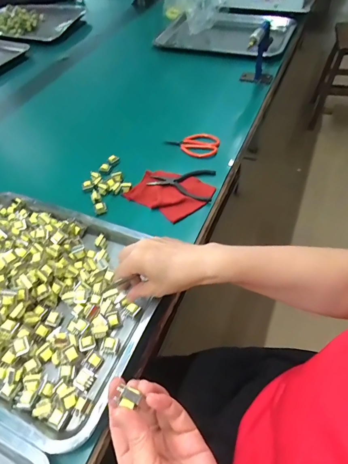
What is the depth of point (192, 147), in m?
0.654
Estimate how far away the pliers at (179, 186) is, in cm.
59.2
